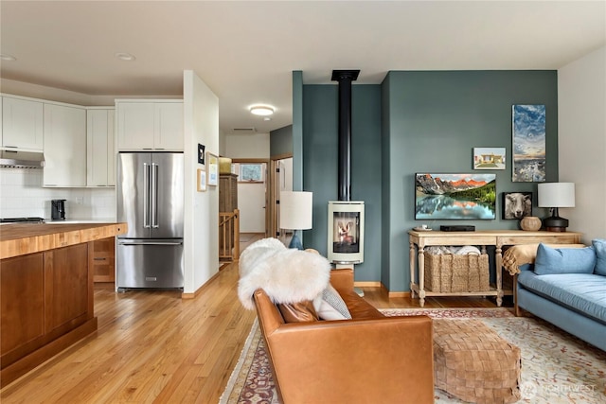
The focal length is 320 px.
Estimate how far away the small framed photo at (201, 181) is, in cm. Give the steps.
Endpoints: (201, 168), (201, 191)
Actual span ≈ 30.1 cm
Apparent span = 191 - 168 = 23 px
Depth = focal length · actual span / apparent span = 320 · 30.1 / 23 = 418.8 cm
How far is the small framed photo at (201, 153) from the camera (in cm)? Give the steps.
Endpoints: (201, 143), (201, 164)
Actual span ≈ 26.9 cm
Apparent span = 164 - 143 = 21 px
Depth = focal length · actual span / apparent span = 320 · 26.9 / 21 = 409.9 cm
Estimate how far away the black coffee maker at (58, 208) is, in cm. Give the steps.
Endpoints: (58, 199), (58, 221)
Actual span ≈ 30.0 cm
Apparent span = 221 - 199 = 22 px
Depth = focal length · actual span / apparent span = 320 · 30.0 / 22 = 436.4 cm
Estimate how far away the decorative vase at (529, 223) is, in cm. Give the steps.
Endpoints: (519, 223), (541, 223)
Actual span ≈ 25.5 cm
Apparent span = 541 - 519 = 22 px
Depth = focal length · actual span / apparent span = 320 · 25.5 / 22 = 370.9 cm
